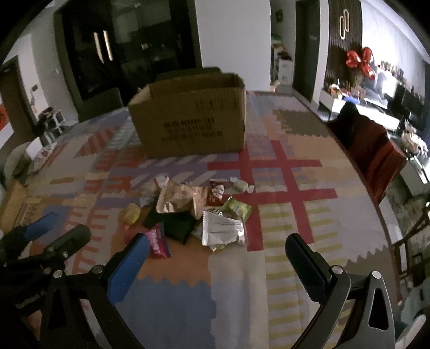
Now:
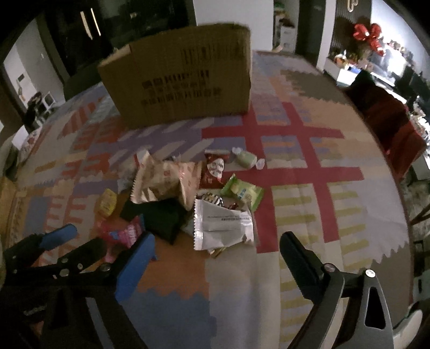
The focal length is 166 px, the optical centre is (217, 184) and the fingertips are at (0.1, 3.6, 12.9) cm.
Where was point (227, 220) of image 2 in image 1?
[225, 225]
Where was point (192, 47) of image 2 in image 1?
[202, 100]
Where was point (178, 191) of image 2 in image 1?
[191, 206]
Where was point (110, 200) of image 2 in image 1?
[135, 212]
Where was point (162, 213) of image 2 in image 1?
[178, 222]
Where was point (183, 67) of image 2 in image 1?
[195, 114]
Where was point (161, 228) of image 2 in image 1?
[176, 233]
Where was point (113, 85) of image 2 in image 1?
[139, 122]
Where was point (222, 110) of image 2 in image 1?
[223, 148]
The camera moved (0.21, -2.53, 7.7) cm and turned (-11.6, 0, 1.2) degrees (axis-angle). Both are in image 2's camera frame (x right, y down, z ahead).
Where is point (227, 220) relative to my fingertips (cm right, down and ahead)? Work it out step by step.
Match in image 1: (225, 225)
Lens distortion: small
Corrected for the turn = (225, 225) rotated by (11.6, 0, -1.2) degrees = (225, 190)
Disparity in y = 190 − 220 = -30 px
Pixels from centre = 190 − 184 = 6 px
Depth = (focal length × move down − pixels from centre × move ahead) / disparity = (166 × (-2.53) − 6 × 7.7) / (-30) = (-419.98 − 46.2) / (-30) = -466.18 / (-30) = 15.5 cm
Right of the camera = (x − centre x) × depth / focal length = (227 − 217) × 15.5 / 166 = 0.9 cm
Down from the camera = (y − centre y) × depth / focal length = (220 − 184) × 15.5 / 166 = 3.4 cm
Offset = (right, down, depth) − fingertips = (0.9, 3.4, 15.5) − (0.1, 3.6, 12.9) = (0.8, -0.2, 2.6) cm
Is that point where the fingertips would close? no
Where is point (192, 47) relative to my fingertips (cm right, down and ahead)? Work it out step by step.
Match in image 1: (202, 100)
Lens distortion: too large to triangulate
Depth by eye ≈ 15.9 cm
Right of the camera ≈ -3.3 cm
Down from the camera ≈ -17.8 cm
Offset = (right, down, depth) − fingertips = (-3.3, -17.8, 15.9) − (0.1, 3.6, 12.9) = (-3.4, -21.4, 3.0) cm
Is that point where the fingertips would close? no
